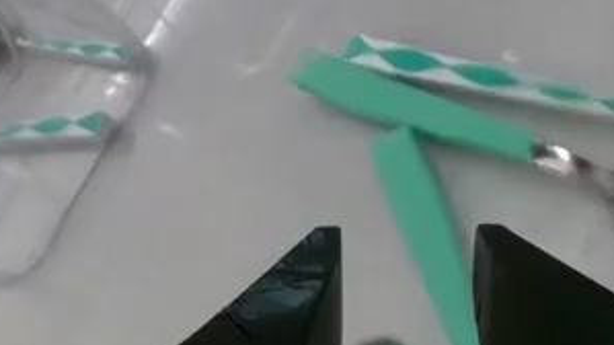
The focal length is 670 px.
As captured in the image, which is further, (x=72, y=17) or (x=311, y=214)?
(x=72, y=17)

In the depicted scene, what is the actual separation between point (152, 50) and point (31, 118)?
81 mm

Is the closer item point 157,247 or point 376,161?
point 376,161

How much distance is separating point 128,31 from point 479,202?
0.229m

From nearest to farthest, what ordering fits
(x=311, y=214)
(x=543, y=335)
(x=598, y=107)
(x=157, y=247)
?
(x=543, y=335)
(x=598, y=107)
(x=311, y=214)
(x=157, y=247)

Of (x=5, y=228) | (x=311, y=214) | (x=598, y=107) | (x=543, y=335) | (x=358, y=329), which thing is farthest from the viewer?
(x=5, y=228)

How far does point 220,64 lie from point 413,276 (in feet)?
0.510

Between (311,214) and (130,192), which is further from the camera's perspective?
(130,192)

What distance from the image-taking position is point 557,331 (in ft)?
0.231

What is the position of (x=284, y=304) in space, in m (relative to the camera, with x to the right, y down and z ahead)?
(-0.002, 0.015, 0.076)

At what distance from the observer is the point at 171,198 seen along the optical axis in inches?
12.45

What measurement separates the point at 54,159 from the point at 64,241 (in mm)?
54

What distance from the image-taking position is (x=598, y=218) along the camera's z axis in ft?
0.718

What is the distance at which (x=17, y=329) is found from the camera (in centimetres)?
33.1

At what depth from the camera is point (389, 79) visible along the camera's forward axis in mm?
273

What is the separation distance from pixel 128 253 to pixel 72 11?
18.3 centimetres

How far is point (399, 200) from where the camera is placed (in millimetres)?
243

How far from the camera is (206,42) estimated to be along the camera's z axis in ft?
1.147

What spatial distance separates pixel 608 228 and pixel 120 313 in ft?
0.680

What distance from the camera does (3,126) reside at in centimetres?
39.3

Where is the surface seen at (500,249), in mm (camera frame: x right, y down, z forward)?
(27, 11, 92)

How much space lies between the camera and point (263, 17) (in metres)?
0.336

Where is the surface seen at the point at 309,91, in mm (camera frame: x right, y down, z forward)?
(1, -35, 289)
